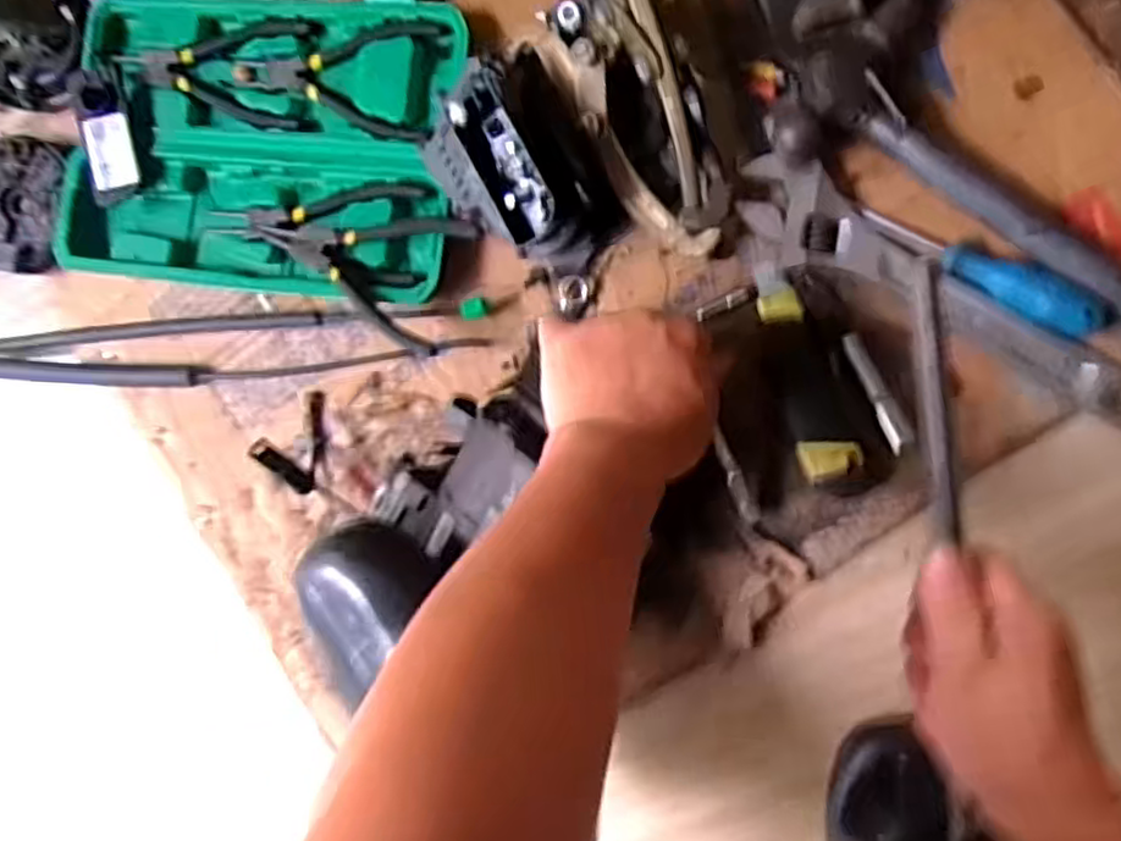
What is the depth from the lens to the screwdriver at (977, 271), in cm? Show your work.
Edges: (865, 209), (1108, 329)
Real size across the line of sight ≈ 16.8 cm
Size in the image = √((1108 − 865)² + (329 − 209)²) = 271 px
Focal length ≈ 850 px
Depth = focal length × real size / size in the image = 850 × 16.8 / 271 = 52.7 cm
